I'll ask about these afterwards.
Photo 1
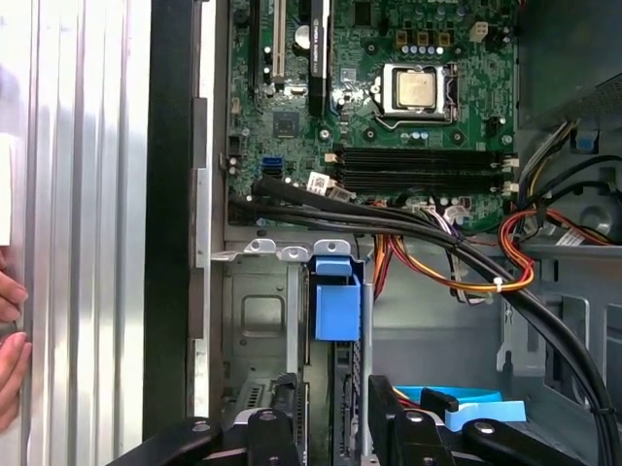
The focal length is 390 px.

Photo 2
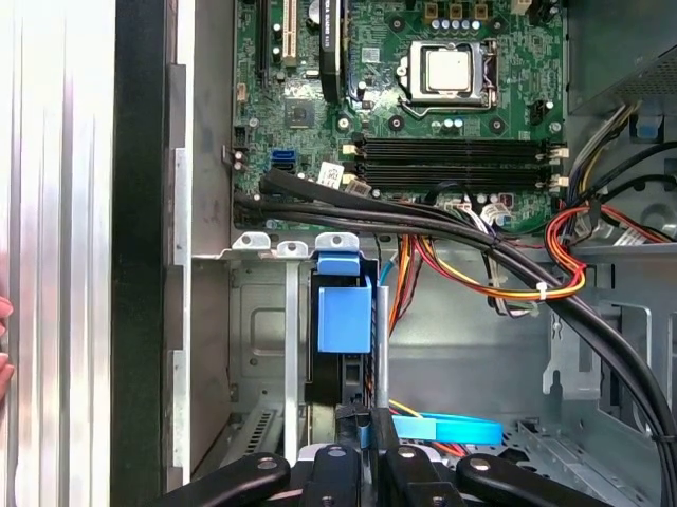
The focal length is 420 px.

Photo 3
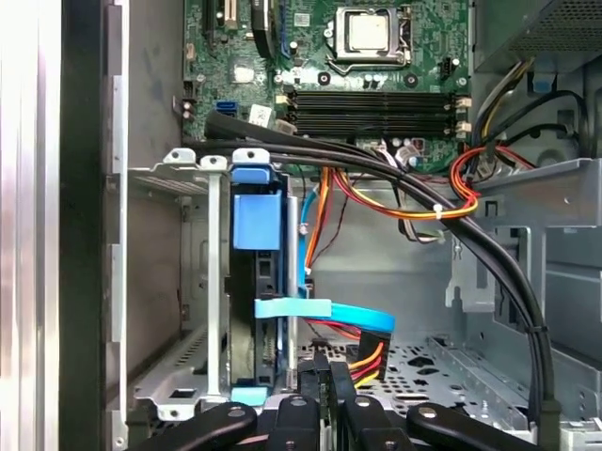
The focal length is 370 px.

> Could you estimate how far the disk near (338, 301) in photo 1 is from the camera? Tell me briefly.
Somewhere near 18.2 cm.
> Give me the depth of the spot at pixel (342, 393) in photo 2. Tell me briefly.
17.1 cm from the camera.
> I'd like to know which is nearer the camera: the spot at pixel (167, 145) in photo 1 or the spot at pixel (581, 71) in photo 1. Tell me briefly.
It's the spot at pixel (167, 145) in photo 1.
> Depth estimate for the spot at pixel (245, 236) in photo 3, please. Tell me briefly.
Estimated at 17.7 cm.
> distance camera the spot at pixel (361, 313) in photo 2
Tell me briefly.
Roughly 16.7 cm from the viewpoint.
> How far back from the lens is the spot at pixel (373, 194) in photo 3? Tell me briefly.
33.2 cm, roughly.
